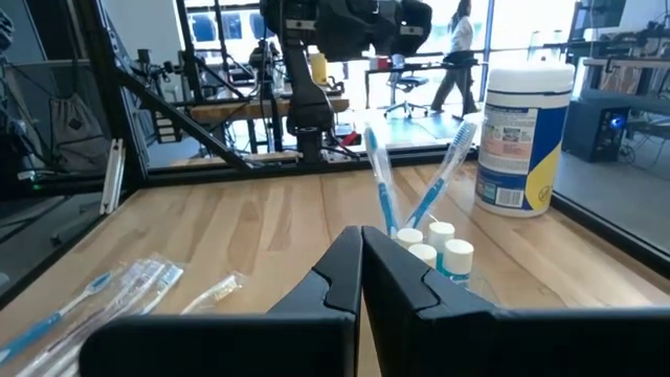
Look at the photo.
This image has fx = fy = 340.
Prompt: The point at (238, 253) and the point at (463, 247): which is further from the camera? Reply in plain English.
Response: The point at (238, 253) is more distant.

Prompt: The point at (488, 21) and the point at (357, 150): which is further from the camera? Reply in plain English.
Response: The point at (488, 21) is more distant.

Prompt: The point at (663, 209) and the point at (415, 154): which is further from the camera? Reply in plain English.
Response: The point at (663, 209) is more distant.

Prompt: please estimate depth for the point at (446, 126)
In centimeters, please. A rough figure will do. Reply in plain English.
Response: The point at (446, 126) sits about 410 cm away.

